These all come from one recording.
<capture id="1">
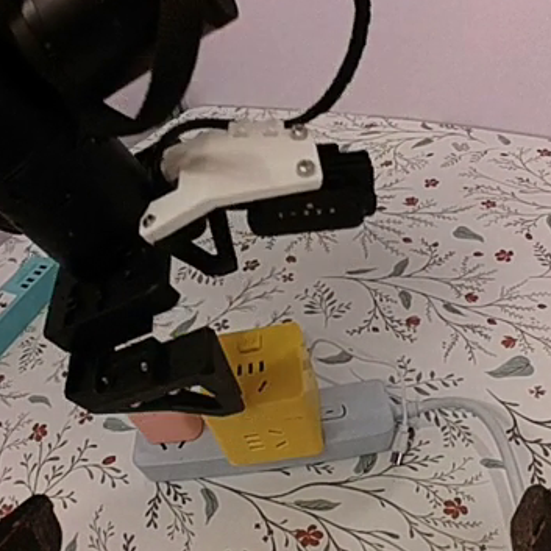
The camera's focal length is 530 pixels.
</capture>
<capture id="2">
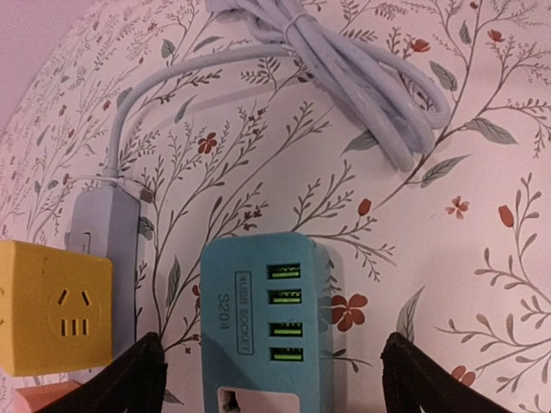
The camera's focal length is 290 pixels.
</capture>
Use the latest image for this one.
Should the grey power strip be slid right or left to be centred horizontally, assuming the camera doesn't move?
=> right
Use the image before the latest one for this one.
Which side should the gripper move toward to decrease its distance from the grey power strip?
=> right
